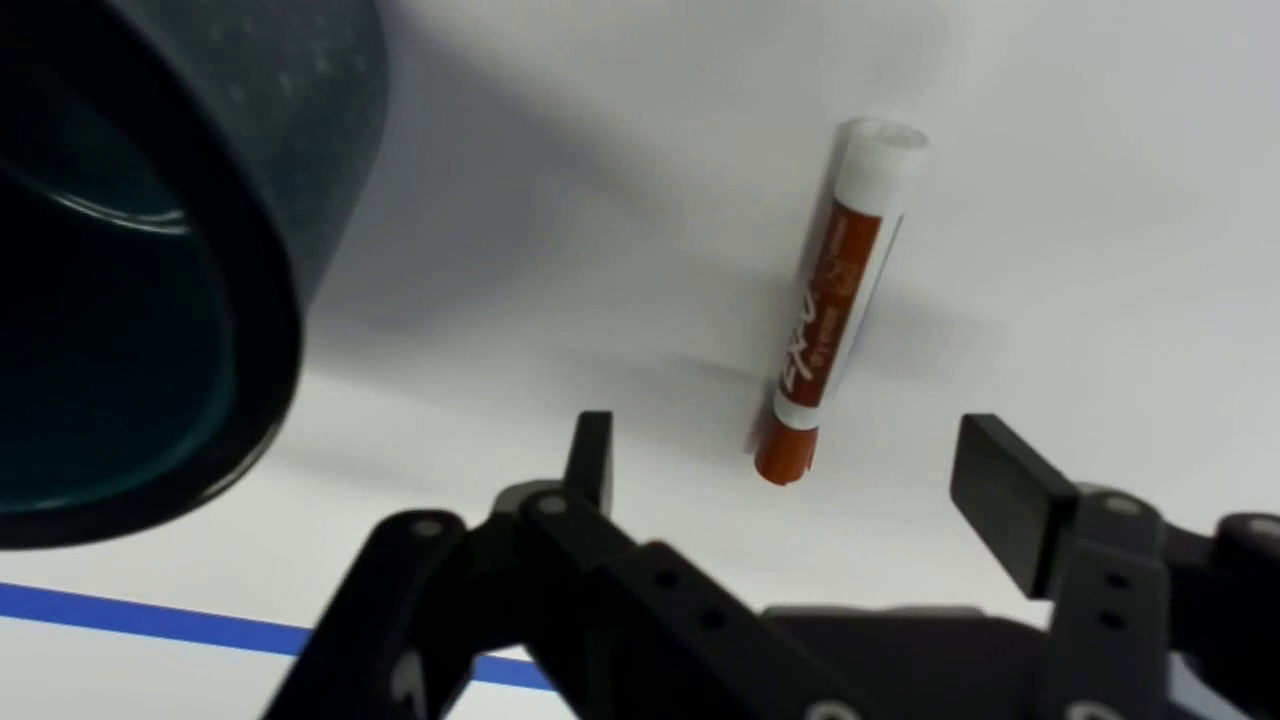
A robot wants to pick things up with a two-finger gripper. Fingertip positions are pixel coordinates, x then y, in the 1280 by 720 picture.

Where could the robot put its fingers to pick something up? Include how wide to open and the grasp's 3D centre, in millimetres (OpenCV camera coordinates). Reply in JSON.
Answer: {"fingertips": [[752, 320], [881, 328]], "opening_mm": 39, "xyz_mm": [50, -11, 212]}

